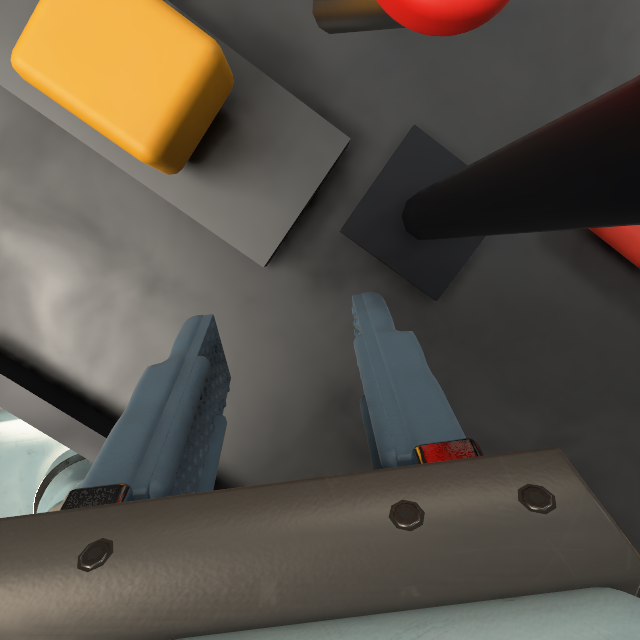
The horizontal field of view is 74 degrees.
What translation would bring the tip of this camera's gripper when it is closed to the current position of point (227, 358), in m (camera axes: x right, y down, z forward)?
(-0.037, 0.014, 0.068)

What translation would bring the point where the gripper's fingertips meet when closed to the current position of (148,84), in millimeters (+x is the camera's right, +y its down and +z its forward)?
(-48, -87, -7)

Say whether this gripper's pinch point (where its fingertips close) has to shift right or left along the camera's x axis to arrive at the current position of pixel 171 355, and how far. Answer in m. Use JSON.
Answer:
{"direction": "left", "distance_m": 0.033}

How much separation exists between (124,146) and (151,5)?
46 millimetres

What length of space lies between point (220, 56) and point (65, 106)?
57 mm

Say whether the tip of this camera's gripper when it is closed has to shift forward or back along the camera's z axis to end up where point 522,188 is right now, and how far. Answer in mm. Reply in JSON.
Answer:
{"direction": "back", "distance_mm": 63}

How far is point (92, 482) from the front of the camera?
0.083m

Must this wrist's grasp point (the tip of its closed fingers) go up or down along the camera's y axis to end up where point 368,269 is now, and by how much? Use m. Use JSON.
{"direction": "up", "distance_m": 0.032}

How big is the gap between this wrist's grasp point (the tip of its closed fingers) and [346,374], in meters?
0.078

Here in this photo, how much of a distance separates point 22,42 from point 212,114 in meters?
0.065

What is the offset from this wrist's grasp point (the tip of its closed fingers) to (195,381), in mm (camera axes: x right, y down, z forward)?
(-22, 10, -41)

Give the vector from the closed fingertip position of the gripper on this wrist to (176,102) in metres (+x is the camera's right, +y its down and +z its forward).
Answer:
(-0.039, -0.082, -0.006)

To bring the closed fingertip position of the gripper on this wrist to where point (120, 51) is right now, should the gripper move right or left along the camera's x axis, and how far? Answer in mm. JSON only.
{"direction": "left", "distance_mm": 56}

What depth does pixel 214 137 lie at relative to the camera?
189mm

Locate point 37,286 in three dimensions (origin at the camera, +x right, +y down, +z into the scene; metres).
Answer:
(-0.142, -0.017, 0.213)

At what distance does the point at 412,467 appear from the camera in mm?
65

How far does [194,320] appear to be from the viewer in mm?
142

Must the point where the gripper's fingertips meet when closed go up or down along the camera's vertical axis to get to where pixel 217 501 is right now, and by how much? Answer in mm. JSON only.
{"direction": "down", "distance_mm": 21}

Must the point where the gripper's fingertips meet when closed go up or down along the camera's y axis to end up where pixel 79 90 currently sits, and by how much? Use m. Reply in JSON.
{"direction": "up", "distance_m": 0.085}

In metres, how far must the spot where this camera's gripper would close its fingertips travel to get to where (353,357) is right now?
0.076
